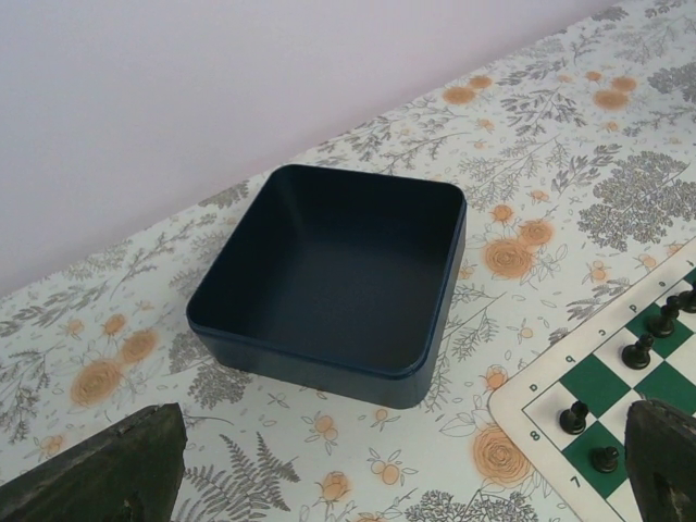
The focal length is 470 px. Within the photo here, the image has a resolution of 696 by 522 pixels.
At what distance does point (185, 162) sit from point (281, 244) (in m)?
0.147

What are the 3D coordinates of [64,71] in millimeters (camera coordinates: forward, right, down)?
(402, -228, -154)

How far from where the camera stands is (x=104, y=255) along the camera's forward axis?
1.635 feet

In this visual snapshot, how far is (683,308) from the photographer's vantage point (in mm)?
349

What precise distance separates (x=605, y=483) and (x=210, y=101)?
0.467 metres

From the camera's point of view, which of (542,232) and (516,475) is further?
(542,232)

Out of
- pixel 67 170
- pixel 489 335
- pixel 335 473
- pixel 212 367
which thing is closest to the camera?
pixel 335 473

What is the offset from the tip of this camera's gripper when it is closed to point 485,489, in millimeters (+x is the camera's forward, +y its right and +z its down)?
(205, 79, 116)

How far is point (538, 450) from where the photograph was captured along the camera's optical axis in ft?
1.005

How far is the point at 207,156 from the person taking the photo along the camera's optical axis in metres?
0.516

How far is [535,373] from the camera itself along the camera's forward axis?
0.340 meters

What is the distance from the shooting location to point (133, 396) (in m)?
0.391

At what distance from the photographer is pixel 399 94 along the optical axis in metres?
0.592

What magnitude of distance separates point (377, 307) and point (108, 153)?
0.964ft

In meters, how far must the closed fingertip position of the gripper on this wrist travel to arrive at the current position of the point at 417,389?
0.239

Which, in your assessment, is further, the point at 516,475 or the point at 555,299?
the point at 555,299

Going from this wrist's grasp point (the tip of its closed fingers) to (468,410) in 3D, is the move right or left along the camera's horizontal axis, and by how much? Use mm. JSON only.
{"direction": "right", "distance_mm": 76}

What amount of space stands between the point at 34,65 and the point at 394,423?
1.282ft

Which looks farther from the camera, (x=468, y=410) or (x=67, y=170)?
(x=67, y=170)

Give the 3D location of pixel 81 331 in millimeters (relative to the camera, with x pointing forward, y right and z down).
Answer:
(442, -236, 63)

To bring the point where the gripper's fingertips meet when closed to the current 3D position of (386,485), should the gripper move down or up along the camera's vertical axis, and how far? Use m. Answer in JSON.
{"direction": "down", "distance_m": 0.116}

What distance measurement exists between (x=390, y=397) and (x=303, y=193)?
8.77 inches

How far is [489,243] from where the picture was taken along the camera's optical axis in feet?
1.397

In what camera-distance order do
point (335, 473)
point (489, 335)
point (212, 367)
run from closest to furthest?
point (335, 473) < point (489, 335) < point (212, 367)

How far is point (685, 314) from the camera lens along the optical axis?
0.347m

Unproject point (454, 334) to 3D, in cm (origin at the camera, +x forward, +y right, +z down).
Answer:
(37.5, 8.6, 5.9)

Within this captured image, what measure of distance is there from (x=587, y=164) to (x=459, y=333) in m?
0.246
